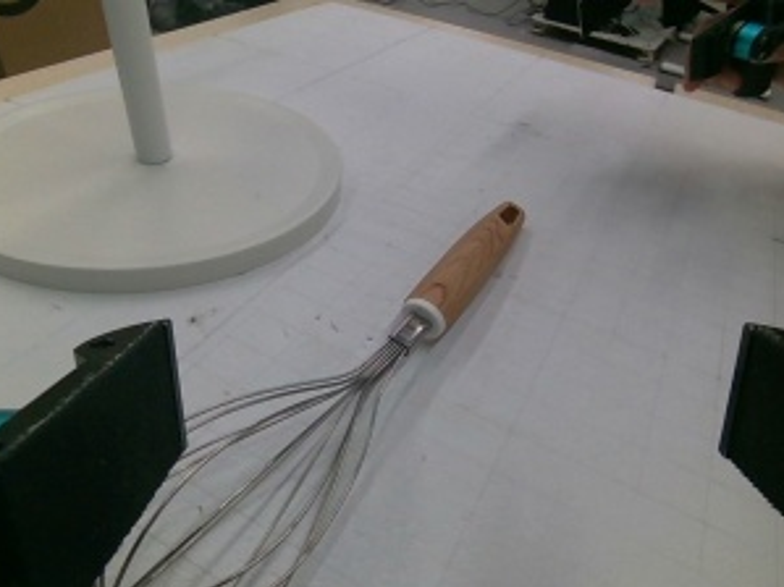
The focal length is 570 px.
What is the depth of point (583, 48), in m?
2.837
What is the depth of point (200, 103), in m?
0.377
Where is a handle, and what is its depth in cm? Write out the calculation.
Pixel: (444, 294)
Edge pixels: (449, 252), (483, 281)
Apparent span = √((483 − 449)² + (281 − 252)²) = 45 px
Real span ≈ 2.0 cm
Depth = focal length × real span ÷ apparent span = 570 × 2.0 ÷ 45 = 25.3 cm
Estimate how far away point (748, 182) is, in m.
0.418
